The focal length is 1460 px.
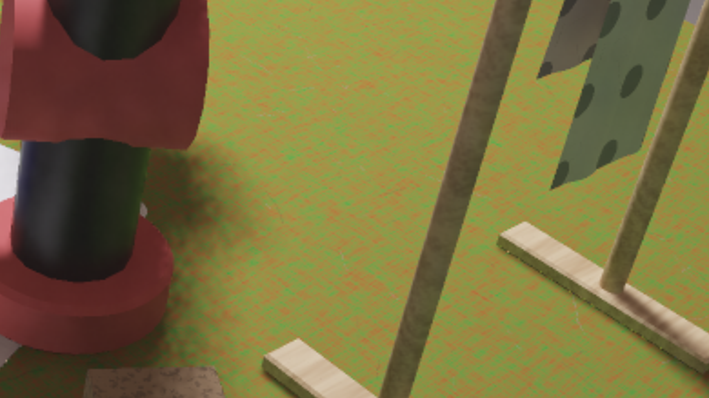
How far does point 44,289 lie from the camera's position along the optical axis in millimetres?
813

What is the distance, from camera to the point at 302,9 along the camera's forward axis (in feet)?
4.21

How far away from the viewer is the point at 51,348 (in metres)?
0.82

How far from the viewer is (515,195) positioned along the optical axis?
1091 mm

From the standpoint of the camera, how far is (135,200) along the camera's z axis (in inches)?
32.30

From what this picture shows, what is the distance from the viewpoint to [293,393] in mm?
846

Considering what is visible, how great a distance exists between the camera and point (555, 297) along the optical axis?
0.99 metres

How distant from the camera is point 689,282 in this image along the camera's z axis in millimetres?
1043

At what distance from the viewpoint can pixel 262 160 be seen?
1.05m
